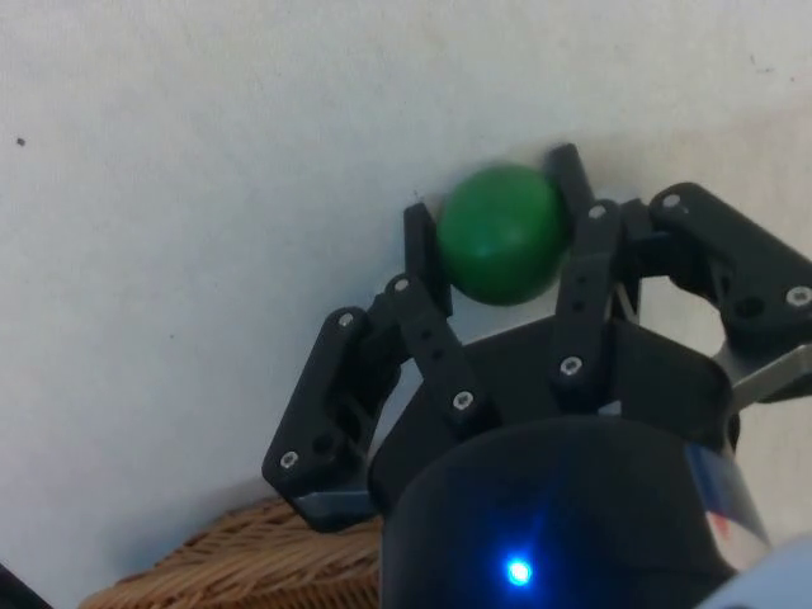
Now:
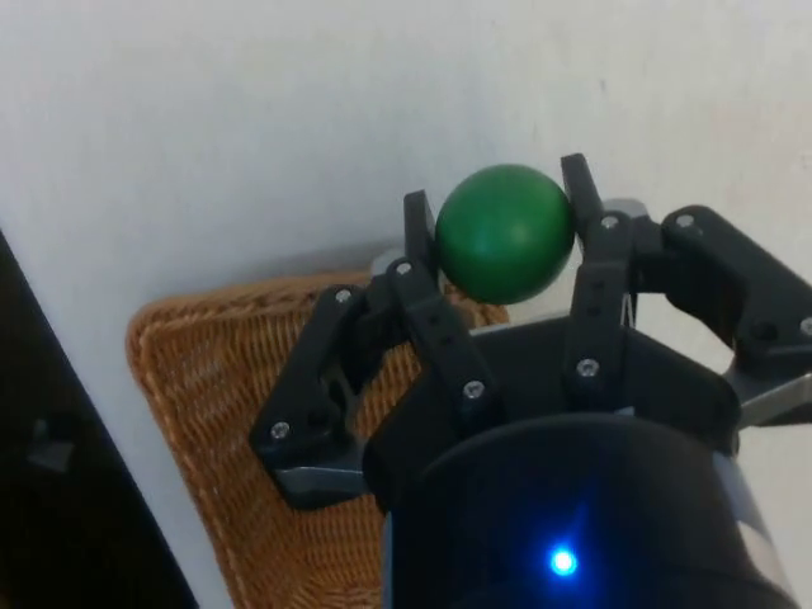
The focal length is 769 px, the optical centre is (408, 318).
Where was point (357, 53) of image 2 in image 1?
[257, 264]
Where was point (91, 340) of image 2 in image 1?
[67, 591]
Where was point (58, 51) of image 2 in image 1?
out of view
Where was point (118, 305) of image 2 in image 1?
[81, 555]
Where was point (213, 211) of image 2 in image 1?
[149, 452]
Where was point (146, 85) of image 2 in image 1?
[24, 344]
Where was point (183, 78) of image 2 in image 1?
[62, 328]
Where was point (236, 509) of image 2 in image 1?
out of view
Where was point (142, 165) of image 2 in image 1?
[52, 422]
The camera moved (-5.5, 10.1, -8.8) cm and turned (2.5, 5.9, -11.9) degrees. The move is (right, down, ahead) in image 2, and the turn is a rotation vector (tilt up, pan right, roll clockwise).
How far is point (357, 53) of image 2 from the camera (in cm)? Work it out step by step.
In image 1: (257, 264)
Lens distortion: small
Corrected for the turn = (257, 264) rotated by (-2.5, -5.9, 11.9) degrees = (185, 258)
Parallax in y = 258 - 53 = 205 px
Pixels from centre = 258 - 318 = -60 px
Depth = (focal length × move down - pixels from centre × move ahead) / parallax = (769 × 10.1 - (-60) × (-8.8)) / 205 = (7766.9 - 528) / 205 = 7238.9 / 205 = 35.3 cm
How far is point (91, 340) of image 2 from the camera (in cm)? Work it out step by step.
In image 1: (67, 591)
Lens distortion: small
Corrected for the turn = (67, 591) rotated by (-2.5, -5.9, 11.9) degrees = (-96, 555)
Parallax in y = 555 - 340 = 215 px
Pixels from centre = 555 - 318 = 237 px
Depth = (focal length × move down - pixels from centre × move ahead) / parallax = (769 × 10.1 - 237 × (-8.8)) / 215 = (7766.9 - (-2085.6)) / 215 = 9852.5 / 215 = 45.8 cm
